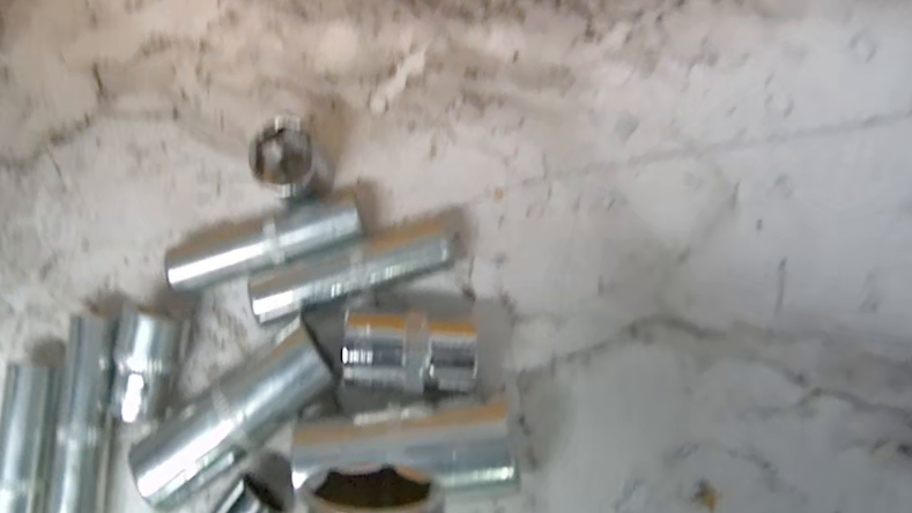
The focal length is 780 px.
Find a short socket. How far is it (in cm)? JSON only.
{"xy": [406, 352], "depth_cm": 17.2}
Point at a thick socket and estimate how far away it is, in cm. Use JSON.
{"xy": [221, 425], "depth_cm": 17.3}
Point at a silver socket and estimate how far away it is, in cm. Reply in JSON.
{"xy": [413, 246], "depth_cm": 18.0}
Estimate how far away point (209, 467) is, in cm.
17.4
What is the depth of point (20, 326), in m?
0.195
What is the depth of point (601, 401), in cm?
17.3
